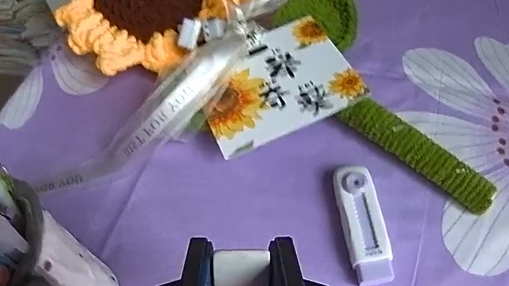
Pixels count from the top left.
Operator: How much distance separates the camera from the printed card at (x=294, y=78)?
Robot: Roughly 11.4 inches
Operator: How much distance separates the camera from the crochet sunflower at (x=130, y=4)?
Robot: Roughly 13.1 inches
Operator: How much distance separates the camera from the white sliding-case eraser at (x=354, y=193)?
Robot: Roughly 9.7 inches
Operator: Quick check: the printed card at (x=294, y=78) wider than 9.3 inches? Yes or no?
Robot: No
